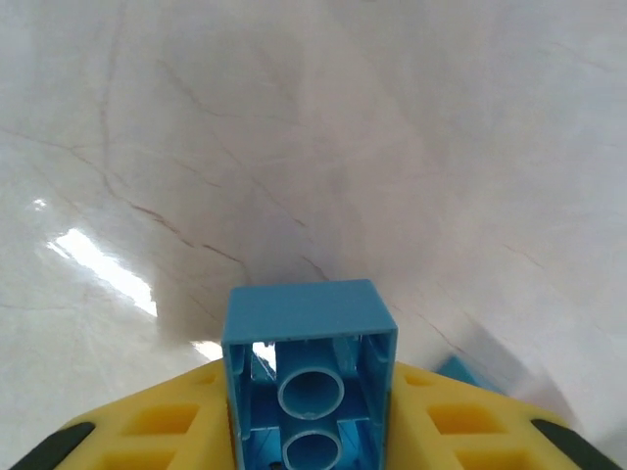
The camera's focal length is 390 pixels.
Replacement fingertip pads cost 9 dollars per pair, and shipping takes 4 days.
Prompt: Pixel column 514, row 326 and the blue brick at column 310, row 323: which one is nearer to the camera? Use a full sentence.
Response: Of pixel column 514, row 326 and the blue brick at column 310, row 323, the one in front from the camera's view is the blue brick at column 310, row 323.

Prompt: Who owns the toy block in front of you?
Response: Can't tell from the photo.

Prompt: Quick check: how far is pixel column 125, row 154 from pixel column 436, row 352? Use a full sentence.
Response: In the real scene, pixel column 125, row 154 and pixel column 436, row 352 are separated by 10.2 centimeters, point to point.

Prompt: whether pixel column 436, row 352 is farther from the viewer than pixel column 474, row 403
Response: yes

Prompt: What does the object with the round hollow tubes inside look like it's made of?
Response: It looks like it's made of plastic.

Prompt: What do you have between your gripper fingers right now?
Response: I'm holding a blue toy brick between my yellow fingers.

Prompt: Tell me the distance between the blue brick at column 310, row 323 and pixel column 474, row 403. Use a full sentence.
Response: The 3D distance between the blue brick at column 310, row 323 and pixel column 474, row 403 comes to 3.3 centimeters.

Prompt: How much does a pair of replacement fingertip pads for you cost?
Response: A pair of replacement fingertip pads costs 9 dollars.

